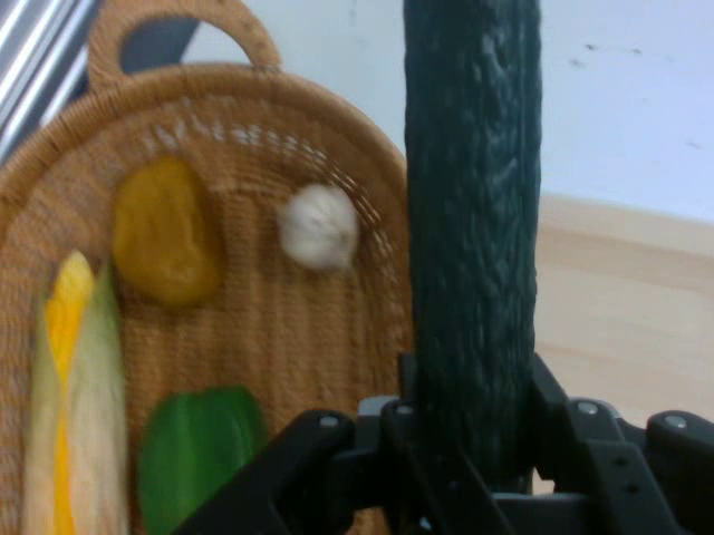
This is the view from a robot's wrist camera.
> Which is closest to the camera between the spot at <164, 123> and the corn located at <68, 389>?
The corn located at <68, 389> is closest.
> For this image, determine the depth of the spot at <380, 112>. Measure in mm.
About 441 millimetres from the camera.
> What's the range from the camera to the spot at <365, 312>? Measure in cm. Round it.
Maybe 40 centimetres.
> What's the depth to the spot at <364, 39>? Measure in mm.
Close to 458 millimetres.
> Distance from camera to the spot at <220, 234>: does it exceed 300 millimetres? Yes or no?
Yes.
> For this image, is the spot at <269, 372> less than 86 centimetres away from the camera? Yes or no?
Yes.
